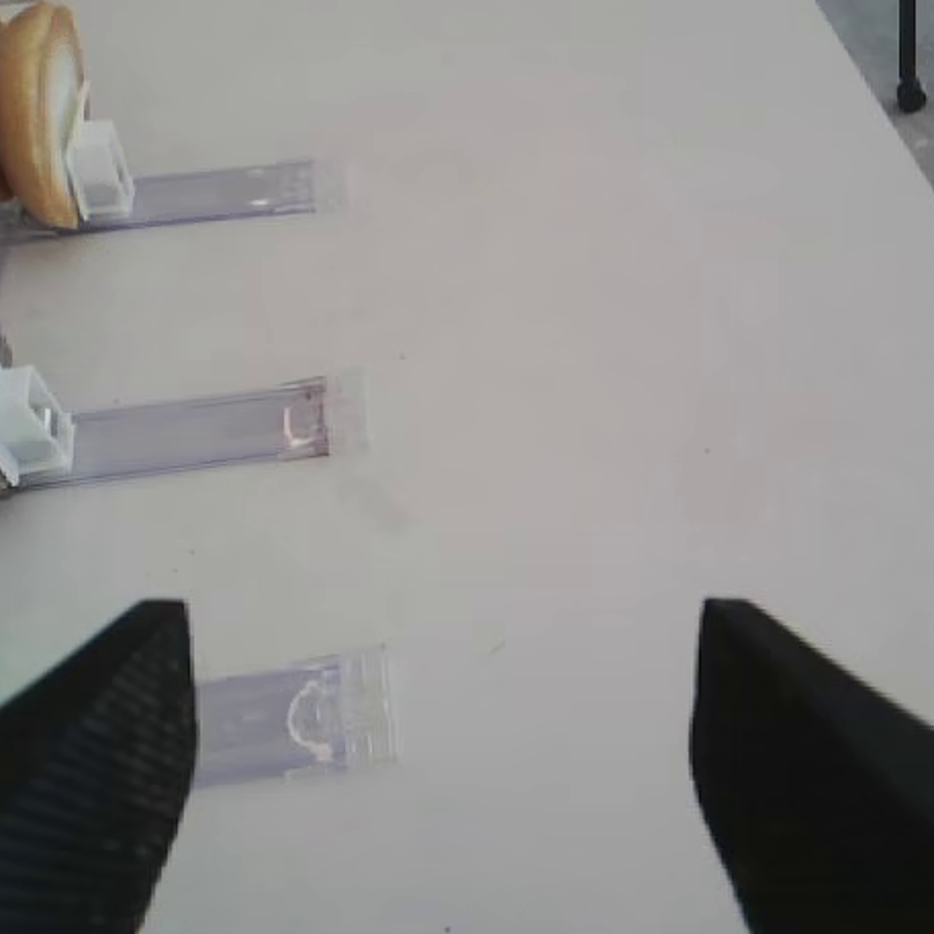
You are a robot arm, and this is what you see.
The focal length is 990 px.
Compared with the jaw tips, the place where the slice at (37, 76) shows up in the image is higher.
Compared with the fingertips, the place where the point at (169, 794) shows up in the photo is lower.
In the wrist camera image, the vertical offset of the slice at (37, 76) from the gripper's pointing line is 63 millimetres up.
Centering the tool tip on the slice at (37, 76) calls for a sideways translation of 145 millimetres to the left.
